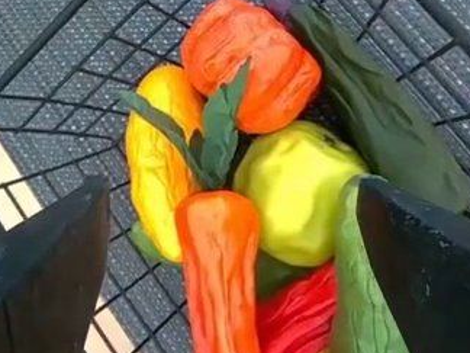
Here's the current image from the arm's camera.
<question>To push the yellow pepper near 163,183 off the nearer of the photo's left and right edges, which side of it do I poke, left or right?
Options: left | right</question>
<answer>right</answer>
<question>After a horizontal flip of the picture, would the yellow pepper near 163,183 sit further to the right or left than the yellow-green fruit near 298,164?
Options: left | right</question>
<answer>right</answer>
